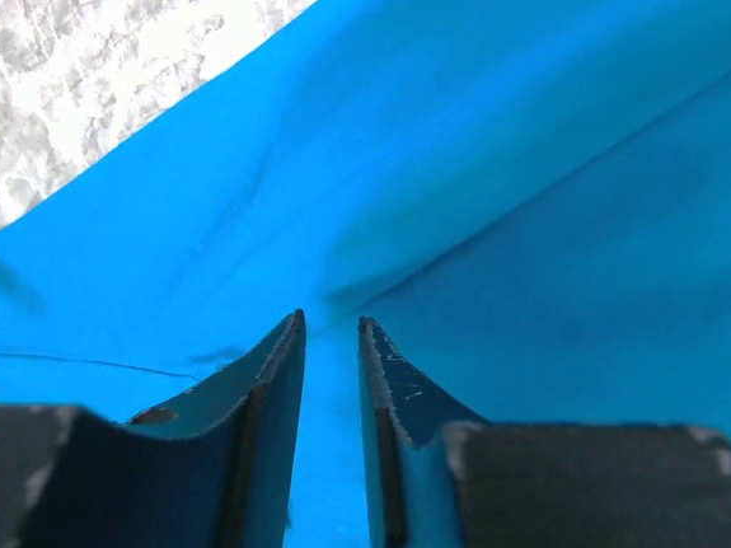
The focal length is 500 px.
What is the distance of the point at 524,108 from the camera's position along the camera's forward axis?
0.479 ft

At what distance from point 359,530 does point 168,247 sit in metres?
0.130

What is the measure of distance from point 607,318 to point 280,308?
0.352 feet

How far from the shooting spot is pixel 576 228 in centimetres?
15.2

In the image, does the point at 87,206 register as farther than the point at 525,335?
Yes

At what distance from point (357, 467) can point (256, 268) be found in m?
0.083

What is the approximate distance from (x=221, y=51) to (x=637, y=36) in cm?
12.6

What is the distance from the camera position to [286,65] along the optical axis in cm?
15.7

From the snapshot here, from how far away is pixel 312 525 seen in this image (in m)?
0.196

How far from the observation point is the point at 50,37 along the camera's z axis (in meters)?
0.176

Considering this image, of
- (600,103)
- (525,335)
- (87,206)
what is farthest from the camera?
(87,206)

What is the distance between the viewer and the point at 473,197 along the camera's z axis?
155 mm

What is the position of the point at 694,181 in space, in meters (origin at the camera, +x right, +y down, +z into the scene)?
(0.094, -0.027, 0.143)

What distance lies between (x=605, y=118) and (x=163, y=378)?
178 millimetres

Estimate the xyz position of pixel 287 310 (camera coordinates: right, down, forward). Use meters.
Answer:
(-0.028, 0.013, 0.176)

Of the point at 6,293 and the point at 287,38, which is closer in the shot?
the point at 287,38

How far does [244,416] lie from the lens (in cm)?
8.5

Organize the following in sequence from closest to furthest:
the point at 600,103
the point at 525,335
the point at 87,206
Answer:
the point at 600,103
the point at 525,335
the point at 87,206

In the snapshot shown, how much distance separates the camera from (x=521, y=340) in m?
0.163

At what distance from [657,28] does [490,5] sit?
0.148 feet

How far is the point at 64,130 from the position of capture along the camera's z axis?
18.2cm

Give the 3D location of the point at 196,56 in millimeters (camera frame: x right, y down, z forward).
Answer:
(-58, -74, 166)

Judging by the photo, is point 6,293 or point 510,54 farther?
point 6,293
